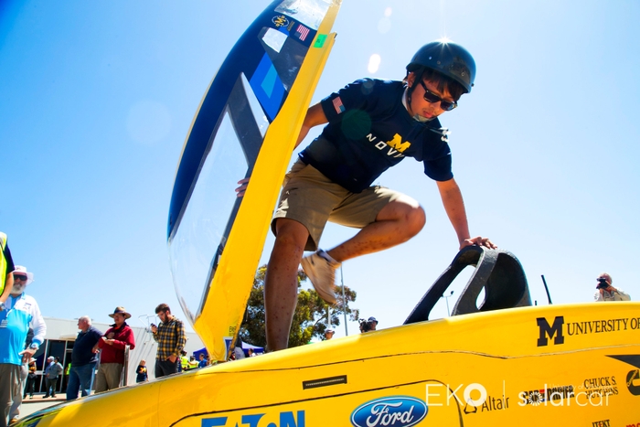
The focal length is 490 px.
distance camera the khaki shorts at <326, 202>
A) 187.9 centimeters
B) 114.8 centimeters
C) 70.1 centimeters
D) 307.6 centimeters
A) 187.9 centimeters

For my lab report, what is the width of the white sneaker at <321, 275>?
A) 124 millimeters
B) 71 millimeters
A) 124 millimeters

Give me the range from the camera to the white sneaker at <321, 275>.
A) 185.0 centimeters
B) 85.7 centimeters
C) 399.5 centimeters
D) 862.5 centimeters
A) 185.0 centimeters

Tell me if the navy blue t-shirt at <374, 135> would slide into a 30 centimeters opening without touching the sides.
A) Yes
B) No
B) No

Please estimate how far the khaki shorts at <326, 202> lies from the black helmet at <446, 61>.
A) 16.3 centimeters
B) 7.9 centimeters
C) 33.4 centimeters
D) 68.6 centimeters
D) 68.6 centimeters

